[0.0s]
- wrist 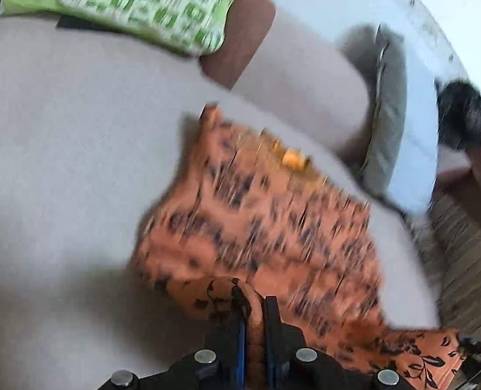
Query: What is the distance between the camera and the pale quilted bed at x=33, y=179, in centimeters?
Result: I'd say 22.6 centimeters.
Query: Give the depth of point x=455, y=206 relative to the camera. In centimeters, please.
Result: Around 79.7 centimeters.
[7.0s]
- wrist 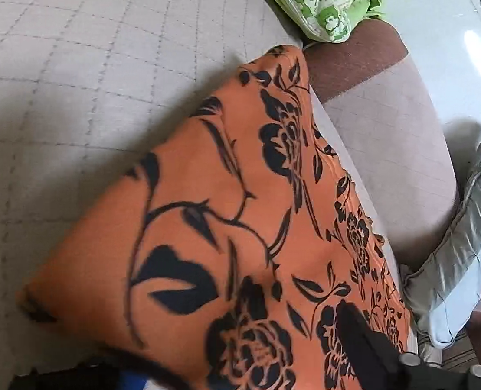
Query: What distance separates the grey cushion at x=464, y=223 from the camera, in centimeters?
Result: Its depth is about 45.8 centimeters.
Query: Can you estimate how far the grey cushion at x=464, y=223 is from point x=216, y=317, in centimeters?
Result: Approximately 64.9 centimeters.
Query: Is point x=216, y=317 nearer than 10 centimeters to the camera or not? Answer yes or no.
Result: yes
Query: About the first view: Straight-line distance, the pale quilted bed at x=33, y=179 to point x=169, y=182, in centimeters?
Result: It comes to 17.1 centimeters.
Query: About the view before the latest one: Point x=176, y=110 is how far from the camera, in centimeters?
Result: Depth: 42.6 centimeters.
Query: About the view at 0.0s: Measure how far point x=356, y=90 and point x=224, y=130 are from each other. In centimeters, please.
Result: 46.4 centimeters or so.
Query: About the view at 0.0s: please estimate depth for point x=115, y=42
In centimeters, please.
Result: I'd say 42.1 centimeters.
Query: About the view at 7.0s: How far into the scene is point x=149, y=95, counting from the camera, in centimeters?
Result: Roughly 15.2 centimeters from the viewpoint.
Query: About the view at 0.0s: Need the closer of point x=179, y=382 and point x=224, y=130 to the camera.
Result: Looks like point x=179, y=382.
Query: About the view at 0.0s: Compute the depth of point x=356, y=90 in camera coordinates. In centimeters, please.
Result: Roughly 66.5 centimeters.
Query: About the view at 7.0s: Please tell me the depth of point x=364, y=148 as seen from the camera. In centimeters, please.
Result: I'd say 47.6 centimeters.
